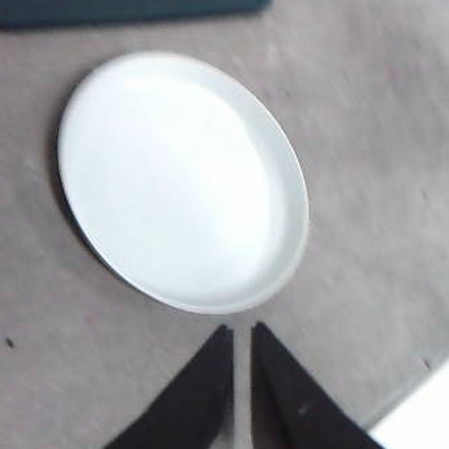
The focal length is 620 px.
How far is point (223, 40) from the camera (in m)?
0.503
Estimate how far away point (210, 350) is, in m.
0.109
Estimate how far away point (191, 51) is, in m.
0.477
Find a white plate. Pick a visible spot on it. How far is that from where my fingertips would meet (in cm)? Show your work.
Where the fingertips would meet: at (247, 342), depth ≈ 12.3 cm
White plate: at (183, 180), depth ≈ 42.1 cm
Ahead = object depth − fingertip depth = 42.1 − 12.3 = 29.8 cm
Right of the fingertips ≈ -4.2 cm
Down from the fingertips ≈ -3.9 cm
Straight-line distance = √(ahead² + right² + down²) = √(29.8² + (-4.2)² + (-3.9)²) = 30.3 cm
